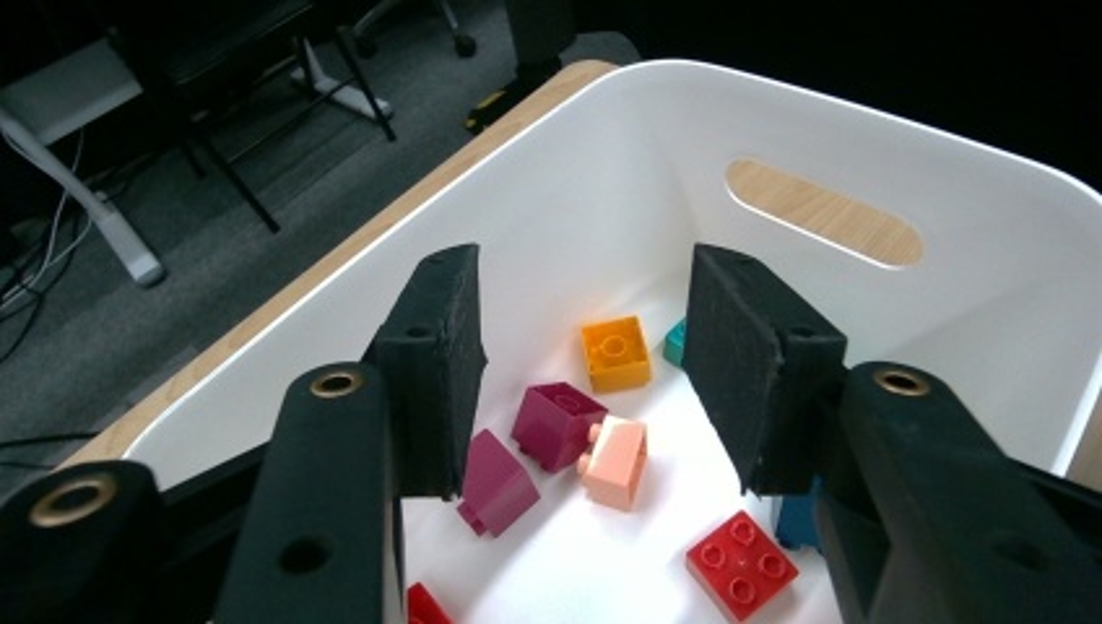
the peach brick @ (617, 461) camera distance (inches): 9.7
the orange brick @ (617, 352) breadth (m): 0.034
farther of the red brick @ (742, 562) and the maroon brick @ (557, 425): maroon brick
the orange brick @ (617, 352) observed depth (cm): 30.1
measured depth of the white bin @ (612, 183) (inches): 10.4
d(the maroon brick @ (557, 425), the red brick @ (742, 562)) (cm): 9.7
